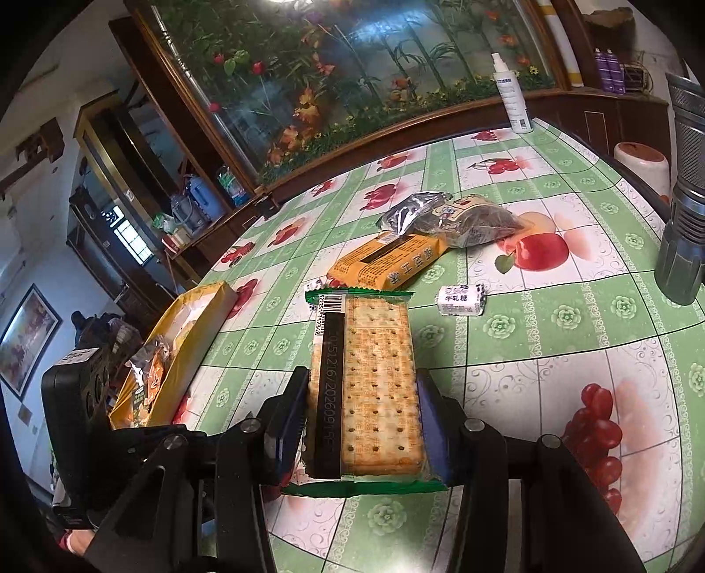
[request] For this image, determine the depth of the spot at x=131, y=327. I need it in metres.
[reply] About 2.569 metres.
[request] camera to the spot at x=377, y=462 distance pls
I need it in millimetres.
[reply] Its depth is about 86 millimetres.
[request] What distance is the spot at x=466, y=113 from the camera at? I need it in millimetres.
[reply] The spot at x=466, y=113 sits about 903 millimetres away.
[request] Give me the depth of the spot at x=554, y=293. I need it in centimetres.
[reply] Maybe 15.8 centimetres.
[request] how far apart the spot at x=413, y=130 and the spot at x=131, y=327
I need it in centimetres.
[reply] Estimated: 370.1 centimetres.
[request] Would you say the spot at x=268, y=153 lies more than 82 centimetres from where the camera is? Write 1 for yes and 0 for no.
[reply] 1
